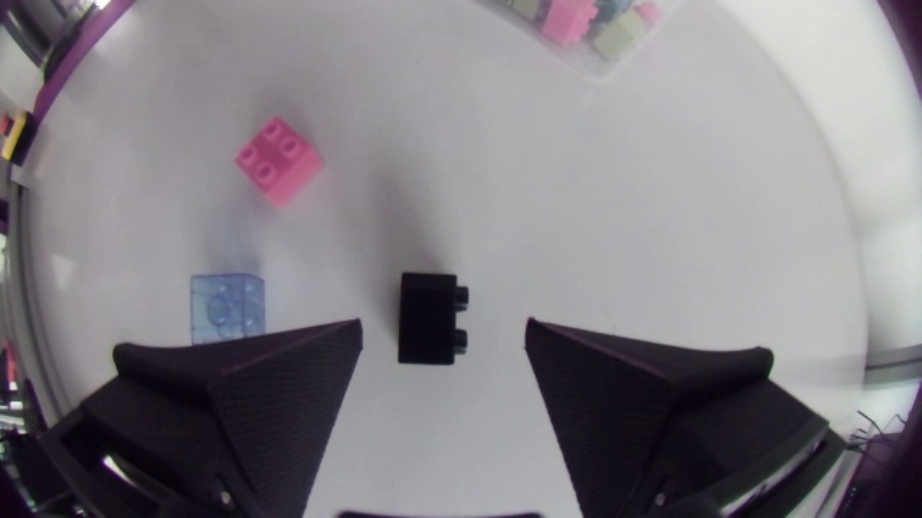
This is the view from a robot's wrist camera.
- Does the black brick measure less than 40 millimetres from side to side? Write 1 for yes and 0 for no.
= 1
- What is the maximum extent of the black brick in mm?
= 31
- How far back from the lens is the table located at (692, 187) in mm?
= 166
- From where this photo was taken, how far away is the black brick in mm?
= 109
